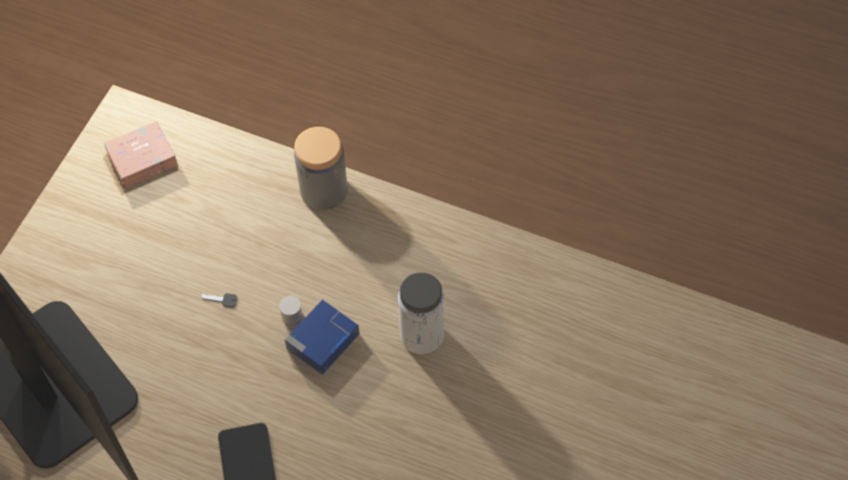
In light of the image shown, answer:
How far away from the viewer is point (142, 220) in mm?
2130

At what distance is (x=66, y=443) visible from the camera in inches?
76.31

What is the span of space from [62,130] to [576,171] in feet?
3.752

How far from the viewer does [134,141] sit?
2170 millimetres

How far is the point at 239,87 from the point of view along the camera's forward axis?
125.81 inches

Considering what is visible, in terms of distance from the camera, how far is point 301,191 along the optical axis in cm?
211.5

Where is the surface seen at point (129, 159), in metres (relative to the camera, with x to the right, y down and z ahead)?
(-0.450, -0.123, 2.154)

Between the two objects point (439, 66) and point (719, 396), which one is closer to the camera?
point (719, 396)

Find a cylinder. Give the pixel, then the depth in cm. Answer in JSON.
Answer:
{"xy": [290, 310], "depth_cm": 201.5}

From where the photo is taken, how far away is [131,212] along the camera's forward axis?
213.8cm

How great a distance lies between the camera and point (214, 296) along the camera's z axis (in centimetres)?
206.0

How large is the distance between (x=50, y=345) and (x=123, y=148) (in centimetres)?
65.1

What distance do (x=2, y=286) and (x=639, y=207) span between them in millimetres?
1703

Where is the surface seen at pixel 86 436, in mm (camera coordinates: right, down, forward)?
(-465, 271, 1943)

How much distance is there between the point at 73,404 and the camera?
182.0 cm

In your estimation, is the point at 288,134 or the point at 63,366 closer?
the point at 63,366

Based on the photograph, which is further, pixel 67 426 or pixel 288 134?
pixel 288 134

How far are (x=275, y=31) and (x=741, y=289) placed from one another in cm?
121.5

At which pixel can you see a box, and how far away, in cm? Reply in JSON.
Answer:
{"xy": [140, 154], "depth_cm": 215.8}
